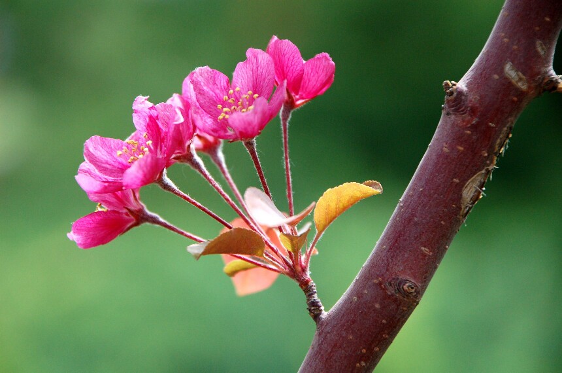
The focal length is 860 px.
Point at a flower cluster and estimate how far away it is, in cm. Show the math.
Position in the image: (206, 133)
Edge pixels: (73, 224), (379, 185)
Span in pixels = √((379 - 73)² + (224 - 185)²) = 308 px
Physical span ≈ 8.4 cm
Depth = focal length × physical span / span in pixels = 860 × 8.4 / 308 = 23.5 cm
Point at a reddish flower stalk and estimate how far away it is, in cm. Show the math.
Position in the image: (229, 201)
Edge pixels: (185, 154), (290, 265)
Span in pixels = √((290 - 185)² + (265 - 154)²) = 153 px
Physical span ≈ 4.3 cm
Depth = focal length × physical span / span in pixels = 860 × 4.3 / 153 = 24.2 cm
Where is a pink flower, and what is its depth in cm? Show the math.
Position in the image: (137, 148)
Edge pixels: (81, 186), (188, 114)
Span in pixels = √((188 - 81)² + (186 - 114)²) = 129 px
Physical span ≈ 3.5 cm
Depth = focal length × physical span / span in pixels = 860 × 3.5 / 129 = 23.3 cm
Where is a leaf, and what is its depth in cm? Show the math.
Position in the image: (231, 244)
Edge pixels: (187, 248), (263, 241)
Span in pixels = √((263 - 187)² + (248 - 241)²) = 76 px
Physical span ≈ 1.9 cm
Depth = focal length × physical span / span in pixels = 860 × 1.9 / 76 = 21.5 cm
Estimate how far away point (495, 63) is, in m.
0.22
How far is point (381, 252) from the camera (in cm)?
23.0
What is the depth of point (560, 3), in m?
0.21
